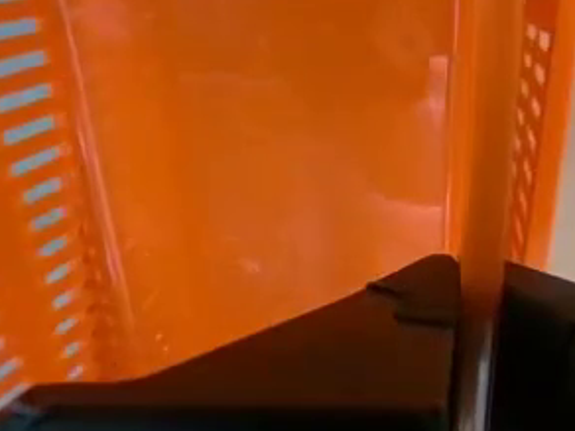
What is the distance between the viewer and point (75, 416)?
40mm

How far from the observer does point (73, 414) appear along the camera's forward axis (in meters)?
0.040

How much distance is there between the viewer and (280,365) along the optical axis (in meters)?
0.051

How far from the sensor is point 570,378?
6.0 centimetres

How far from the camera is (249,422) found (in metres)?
0.038

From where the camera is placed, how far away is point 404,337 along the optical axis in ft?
0.189

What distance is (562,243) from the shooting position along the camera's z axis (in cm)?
16.7

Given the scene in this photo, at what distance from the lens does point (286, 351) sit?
5.5cm
